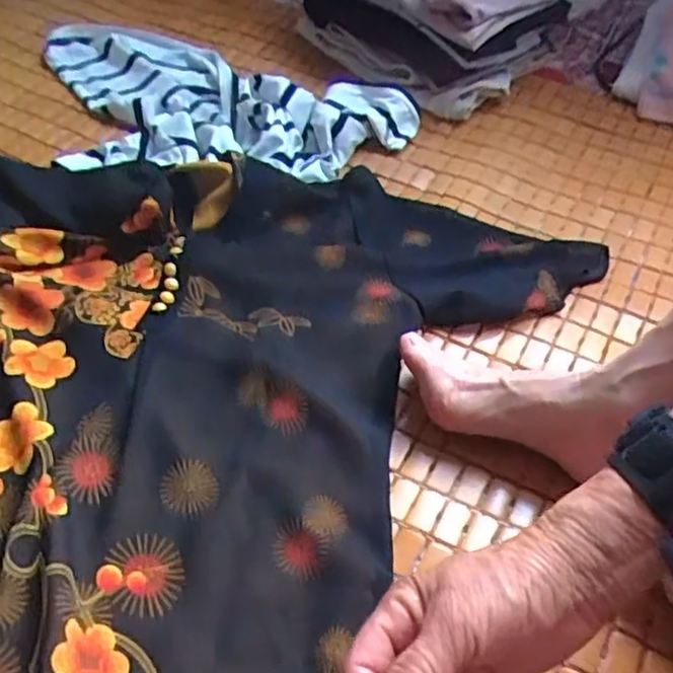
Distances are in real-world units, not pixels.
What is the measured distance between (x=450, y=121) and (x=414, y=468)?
1.511 feet

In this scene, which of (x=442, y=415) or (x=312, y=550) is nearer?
(x=312, y=550)

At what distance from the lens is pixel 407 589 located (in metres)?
0.322

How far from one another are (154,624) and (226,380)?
17.9 cm

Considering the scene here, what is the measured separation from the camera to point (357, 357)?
0.540 metres

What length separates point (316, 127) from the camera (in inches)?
29.30

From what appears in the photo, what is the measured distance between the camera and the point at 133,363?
551 millimetres

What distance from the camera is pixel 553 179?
74.5 cm

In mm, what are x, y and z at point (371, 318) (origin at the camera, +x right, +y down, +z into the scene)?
(28, -14, 562)

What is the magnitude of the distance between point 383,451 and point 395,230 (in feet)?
0.841

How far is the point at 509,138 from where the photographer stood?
31.00 inches

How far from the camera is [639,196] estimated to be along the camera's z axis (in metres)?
0.725

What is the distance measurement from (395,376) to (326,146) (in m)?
0.305

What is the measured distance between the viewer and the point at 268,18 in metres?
0.884

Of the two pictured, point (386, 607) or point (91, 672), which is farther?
point (91, 672)

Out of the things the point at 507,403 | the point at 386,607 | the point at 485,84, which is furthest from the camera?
the point at 485,84

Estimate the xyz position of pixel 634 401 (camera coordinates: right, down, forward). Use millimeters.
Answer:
(190, 42, 446)

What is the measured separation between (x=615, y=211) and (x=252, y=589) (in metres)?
0.522

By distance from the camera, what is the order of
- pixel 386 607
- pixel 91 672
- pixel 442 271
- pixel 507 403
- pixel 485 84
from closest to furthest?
pixel 386 607
pixel 91 672
pixel 507 403
pixel 442 271
pixel 485 84

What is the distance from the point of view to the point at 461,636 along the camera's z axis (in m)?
0.288

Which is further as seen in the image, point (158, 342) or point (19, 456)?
point (158, 342)

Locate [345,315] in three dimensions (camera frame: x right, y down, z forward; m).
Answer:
(0.007, -0.017, 0.570)

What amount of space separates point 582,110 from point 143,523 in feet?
2.268
